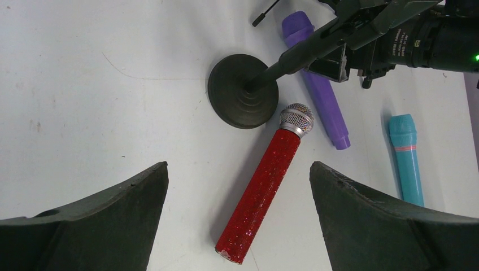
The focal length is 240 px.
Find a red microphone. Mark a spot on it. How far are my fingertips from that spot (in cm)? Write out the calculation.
Where the fingertips would meet: pixel (238, 167), depth ≈ 14.9 cm
Red microphone: pixel (265, 183), depth ≈ 31.9 cm
Ahead = object depth - fingertip depth = 31.9 - 14.9 = 17.0 cm
Right of the fingertips ≈ 3.4 cm
Down from the fingertips ≈ 4.4 cm
Straight-line distance = √(ahead² + right² + down²) = √(17.0² + 3.4² + 4.4²) = 17.9 cm
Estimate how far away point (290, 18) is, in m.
0.37
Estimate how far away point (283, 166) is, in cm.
33.1
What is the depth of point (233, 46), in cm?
36.3
